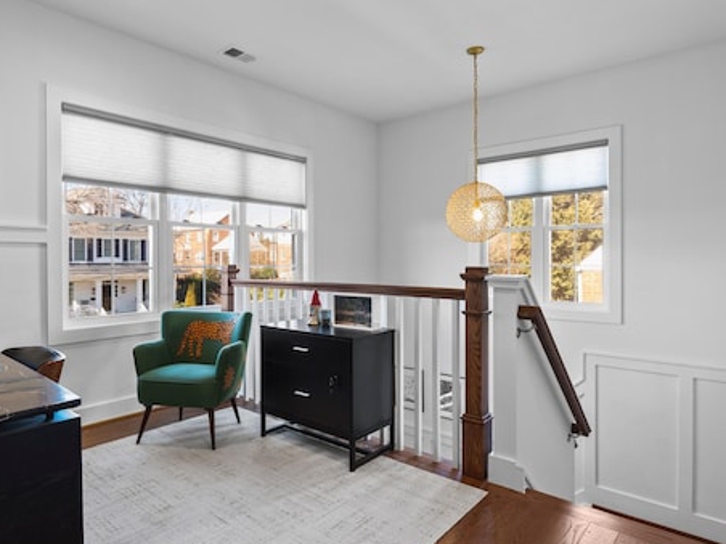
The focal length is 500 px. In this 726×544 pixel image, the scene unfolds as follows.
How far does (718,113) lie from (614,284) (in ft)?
4.94

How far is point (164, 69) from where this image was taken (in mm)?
3765

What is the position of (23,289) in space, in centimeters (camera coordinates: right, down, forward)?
(-215, 11, 304)

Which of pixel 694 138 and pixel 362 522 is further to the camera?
pixel 694 138

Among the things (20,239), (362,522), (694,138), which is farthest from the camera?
(694,138)

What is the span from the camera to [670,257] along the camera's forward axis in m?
4.11

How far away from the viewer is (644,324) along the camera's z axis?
13.8 ft

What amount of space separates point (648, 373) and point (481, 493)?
8.11 feet

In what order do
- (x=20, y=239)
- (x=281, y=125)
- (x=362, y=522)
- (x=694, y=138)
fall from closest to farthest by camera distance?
(x=362, y=522) → (x=20, y=239) → (x=694, y=138) → (x=281, y=125)

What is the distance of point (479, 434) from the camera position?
2.54 m

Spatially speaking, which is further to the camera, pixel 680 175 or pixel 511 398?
pixel 680 175

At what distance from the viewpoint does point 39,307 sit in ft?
10.2

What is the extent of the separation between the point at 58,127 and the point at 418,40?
2.64 meters

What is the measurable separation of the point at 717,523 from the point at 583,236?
241 cm

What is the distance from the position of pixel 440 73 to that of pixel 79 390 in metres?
3.87

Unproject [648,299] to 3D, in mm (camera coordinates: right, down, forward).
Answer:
(2340, 223, 4203)

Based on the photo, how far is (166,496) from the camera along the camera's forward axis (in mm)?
2346

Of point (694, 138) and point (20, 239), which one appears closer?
point (20, 239)

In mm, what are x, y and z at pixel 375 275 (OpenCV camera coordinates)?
(134, 36, 5986)

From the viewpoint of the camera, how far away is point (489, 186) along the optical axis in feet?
13.0

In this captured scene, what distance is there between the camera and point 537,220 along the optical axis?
15.9 feet

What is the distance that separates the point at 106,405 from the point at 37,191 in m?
1.53

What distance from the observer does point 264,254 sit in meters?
4.76
